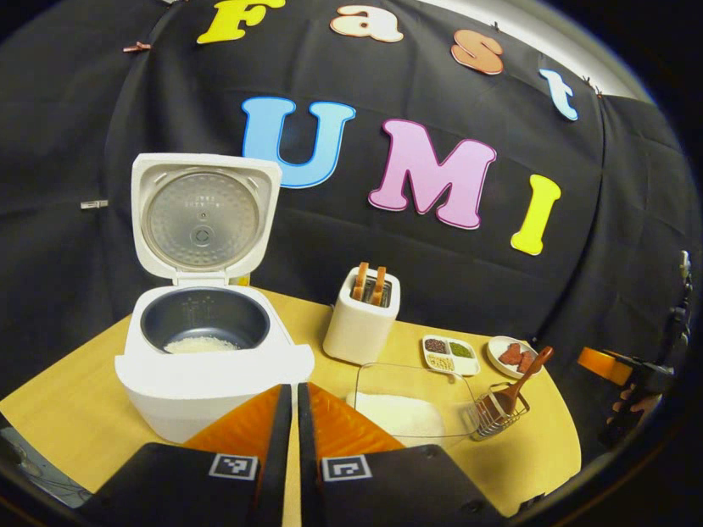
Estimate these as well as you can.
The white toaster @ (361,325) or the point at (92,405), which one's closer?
The point at (92,405).
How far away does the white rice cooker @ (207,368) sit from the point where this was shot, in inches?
8.5in.
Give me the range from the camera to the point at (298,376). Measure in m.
0.249m.
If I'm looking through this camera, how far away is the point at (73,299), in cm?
53.8cm.
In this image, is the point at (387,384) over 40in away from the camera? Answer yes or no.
No.
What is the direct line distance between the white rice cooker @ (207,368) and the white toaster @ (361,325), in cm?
33.0cm.
